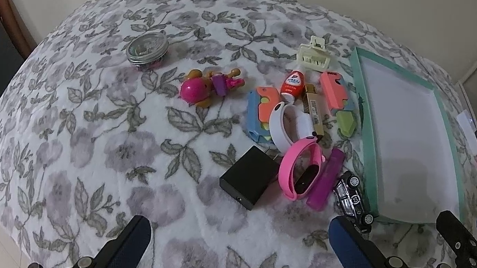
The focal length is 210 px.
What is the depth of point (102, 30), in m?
0.347
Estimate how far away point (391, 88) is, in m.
0.302
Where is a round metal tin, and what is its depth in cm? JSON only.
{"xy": [147, 50], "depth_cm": 27.0}
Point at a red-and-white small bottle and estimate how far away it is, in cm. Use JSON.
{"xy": [291, 86], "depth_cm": 26.1}
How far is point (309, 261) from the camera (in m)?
0.196
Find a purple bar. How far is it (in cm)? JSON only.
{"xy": [327, 179], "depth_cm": 22.3}
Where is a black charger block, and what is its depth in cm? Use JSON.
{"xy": [248, 177], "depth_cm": 20.3}
